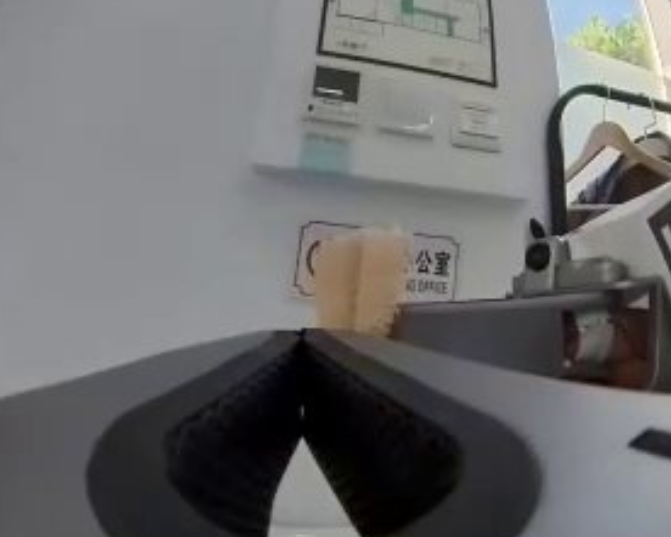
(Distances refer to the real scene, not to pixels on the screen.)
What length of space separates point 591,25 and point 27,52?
167.2 centimetres

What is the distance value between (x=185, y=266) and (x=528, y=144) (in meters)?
0.569

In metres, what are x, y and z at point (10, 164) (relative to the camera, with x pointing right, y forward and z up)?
(-0.522, 0.445, 0.131)

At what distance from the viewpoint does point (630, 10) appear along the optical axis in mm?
1028

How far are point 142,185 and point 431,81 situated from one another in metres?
0.472

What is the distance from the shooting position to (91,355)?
50.5cm

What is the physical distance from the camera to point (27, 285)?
18.67 inches

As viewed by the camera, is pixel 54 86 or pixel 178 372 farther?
pixel 54 86

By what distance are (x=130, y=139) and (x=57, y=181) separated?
137mm

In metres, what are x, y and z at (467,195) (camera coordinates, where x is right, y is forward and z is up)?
(0.204, 0.543, 0.103)

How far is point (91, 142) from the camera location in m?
0.467

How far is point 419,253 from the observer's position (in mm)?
571

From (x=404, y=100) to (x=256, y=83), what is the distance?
23.1 cm

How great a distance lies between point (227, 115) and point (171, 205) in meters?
0.161

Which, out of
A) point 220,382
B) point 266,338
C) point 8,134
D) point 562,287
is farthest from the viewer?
point 8,134

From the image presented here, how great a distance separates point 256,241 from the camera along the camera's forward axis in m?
0.531

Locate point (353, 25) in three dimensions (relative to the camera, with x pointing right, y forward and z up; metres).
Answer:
(0.036, 0.477, 0.368)

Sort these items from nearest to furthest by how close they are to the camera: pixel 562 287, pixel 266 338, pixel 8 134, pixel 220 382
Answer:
1. pixel 220 382
2. pixel 266 338
3. pixel 562 287
4. pixel 8 134

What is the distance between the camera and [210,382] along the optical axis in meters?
0.083

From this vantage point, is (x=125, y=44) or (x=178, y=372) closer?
(x=178, y=372)

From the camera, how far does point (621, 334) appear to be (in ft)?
0.505

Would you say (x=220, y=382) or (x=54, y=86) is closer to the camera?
(x=220, y=382)

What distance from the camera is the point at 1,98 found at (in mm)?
425
